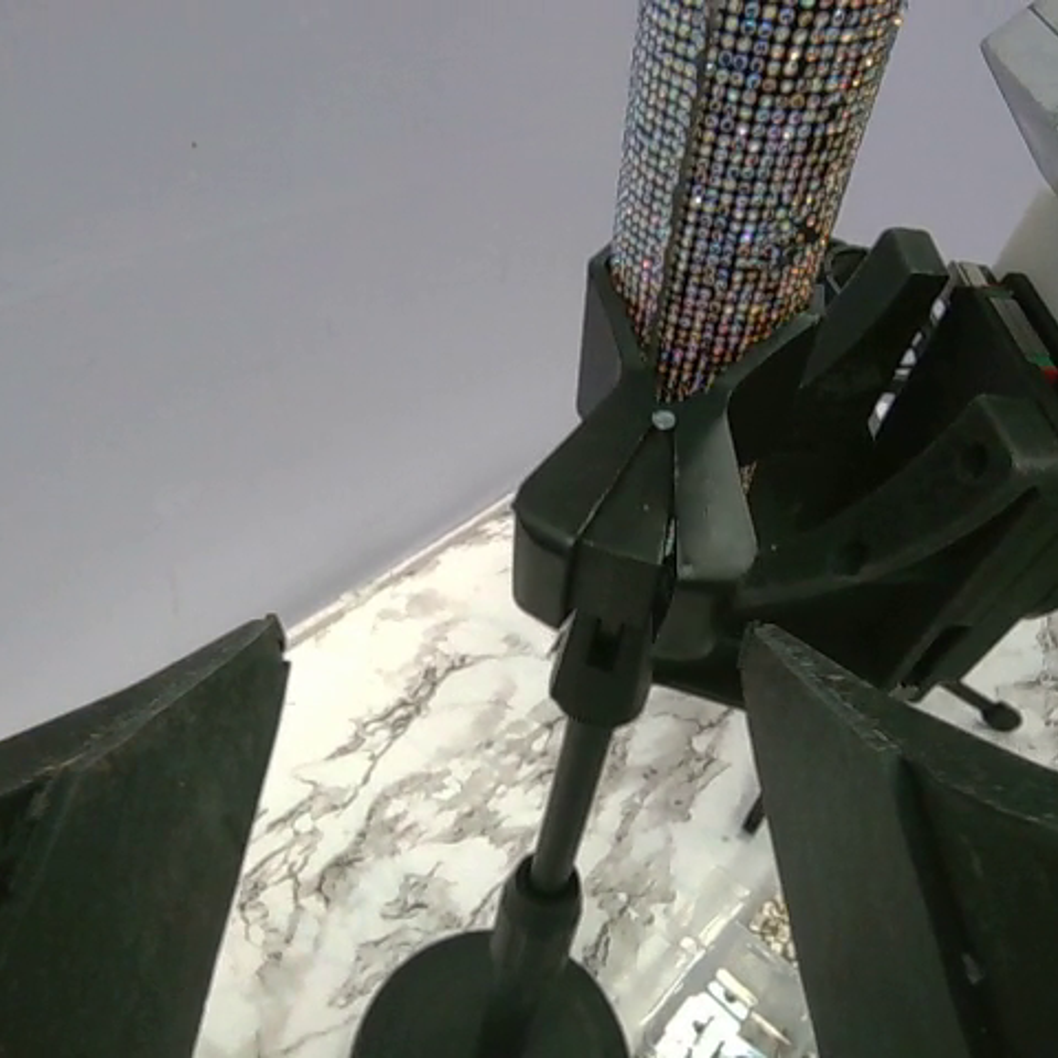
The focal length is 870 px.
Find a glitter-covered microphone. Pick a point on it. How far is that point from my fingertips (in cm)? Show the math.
Where the fingertips would meet: at (511, 648), depth ≈ 14.9 cm
Glitter-covered microphone: at (750, 93), depth ≈ 12.2 cm
Ahead = object depth - fingertip depth = 12.2 - 14.9 = -2.7 cm
Right of the fingertips ≈ 3.5 cm
Down from the fingertips ≈ -8.2 cm
Straight-line distance = √(ahead² + right² + down²) = √((-2.7)² + 3.5² + (-8.2)²) = 9.3 cm
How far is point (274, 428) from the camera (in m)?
0.43
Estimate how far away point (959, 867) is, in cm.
7.2
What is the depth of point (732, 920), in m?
0.40
